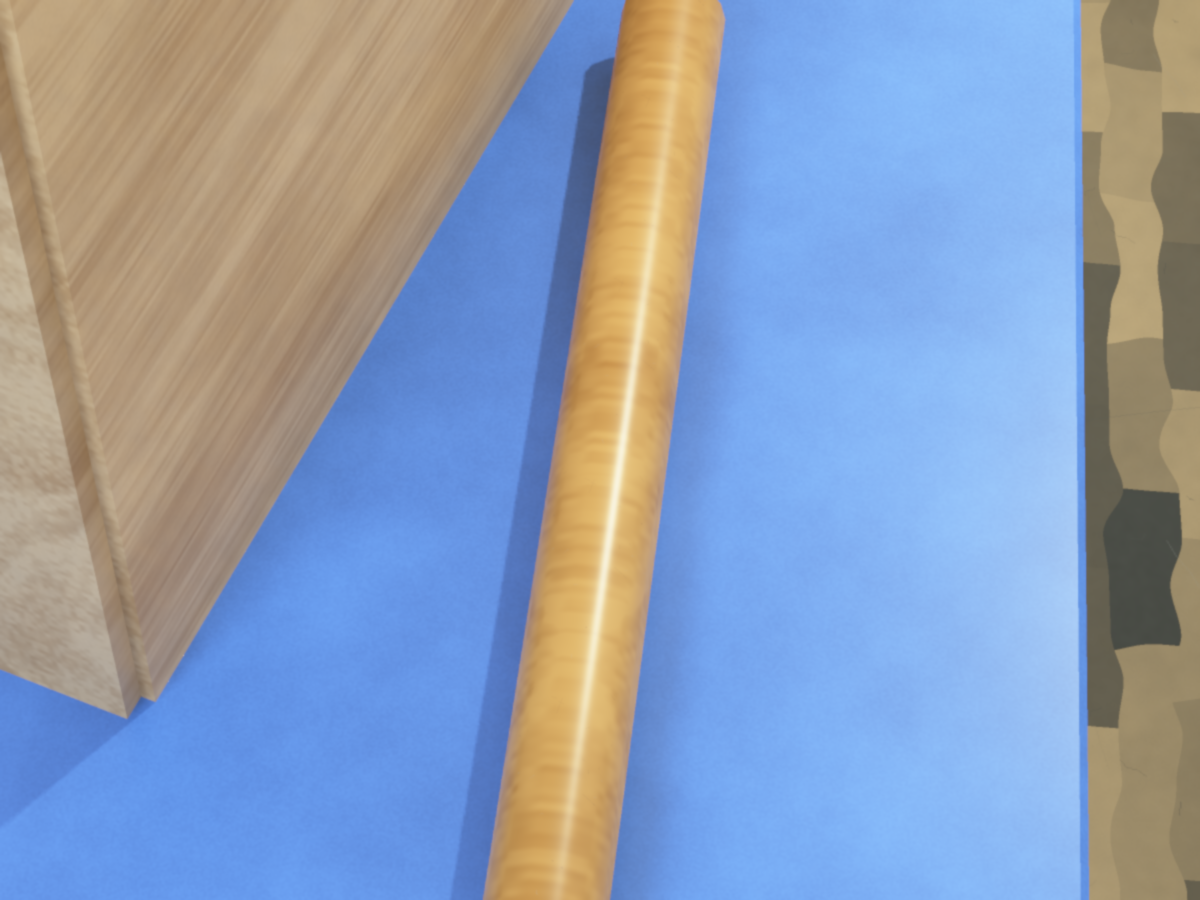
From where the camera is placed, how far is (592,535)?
67.9cm

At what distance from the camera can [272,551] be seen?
0.707 m

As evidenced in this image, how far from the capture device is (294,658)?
2.269 feet

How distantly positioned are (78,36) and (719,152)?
0.261m

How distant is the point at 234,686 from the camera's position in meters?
0.687

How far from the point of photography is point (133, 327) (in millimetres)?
604

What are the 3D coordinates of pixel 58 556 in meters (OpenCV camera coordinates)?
(-0.106, 0.021, 0.638)

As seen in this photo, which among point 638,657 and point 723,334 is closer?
point 638,657

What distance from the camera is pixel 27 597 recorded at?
2.157 ft

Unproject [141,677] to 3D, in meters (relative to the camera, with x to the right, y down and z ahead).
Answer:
(-0.096, 0.047, 0.679)

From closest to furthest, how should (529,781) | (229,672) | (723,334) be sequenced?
(529,781), (229,672), (723,334)

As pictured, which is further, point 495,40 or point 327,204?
point 495,40

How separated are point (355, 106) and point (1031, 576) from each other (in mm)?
177

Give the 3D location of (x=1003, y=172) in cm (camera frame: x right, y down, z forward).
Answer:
(9.6, -6.6, 77.0)

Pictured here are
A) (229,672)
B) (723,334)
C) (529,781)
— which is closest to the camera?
(529,781)

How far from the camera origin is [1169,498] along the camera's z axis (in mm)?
1704

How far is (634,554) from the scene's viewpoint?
68.1 cm

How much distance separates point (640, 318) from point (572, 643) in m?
0.085

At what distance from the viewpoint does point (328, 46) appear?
0.651m

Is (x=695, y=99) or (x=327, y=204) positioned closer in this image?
(x=327, y=204)

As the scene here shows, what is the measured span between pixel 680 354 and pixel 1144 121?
1183 mm

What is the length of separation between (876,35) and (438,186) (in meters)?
0.122

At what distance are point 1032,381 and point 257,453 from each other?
0.579ft
